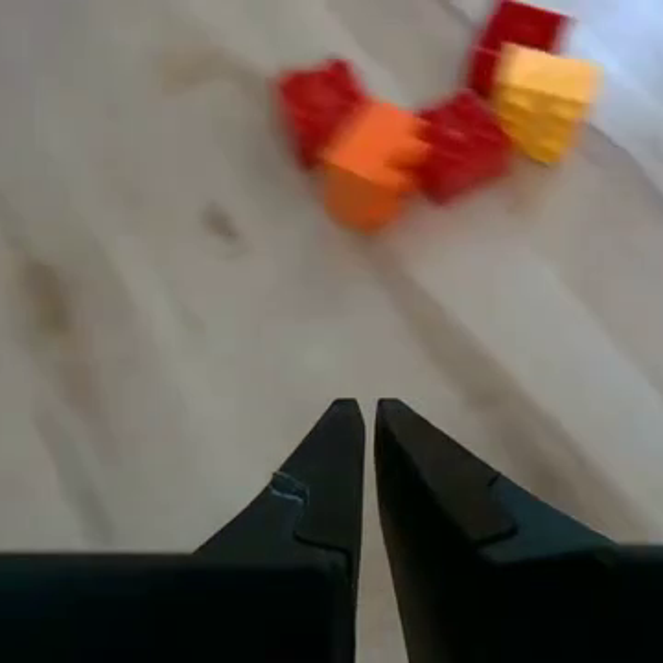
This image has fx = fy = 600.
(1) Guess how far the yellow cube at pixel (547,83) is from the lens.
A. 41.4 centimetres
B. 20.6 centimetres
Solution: B
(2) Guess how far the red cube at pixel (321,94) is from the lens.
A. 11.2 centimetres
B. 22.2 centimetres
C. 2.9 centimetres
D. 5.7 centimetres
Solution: B
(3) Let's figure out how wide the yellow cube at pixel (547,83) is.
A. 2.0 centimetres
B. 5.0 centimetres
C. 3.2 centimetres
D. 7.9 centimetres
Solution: C
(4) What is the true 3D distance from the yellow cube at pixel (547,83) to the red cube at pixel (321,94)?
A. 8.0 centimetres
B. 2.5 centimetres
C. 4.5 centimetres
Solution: A
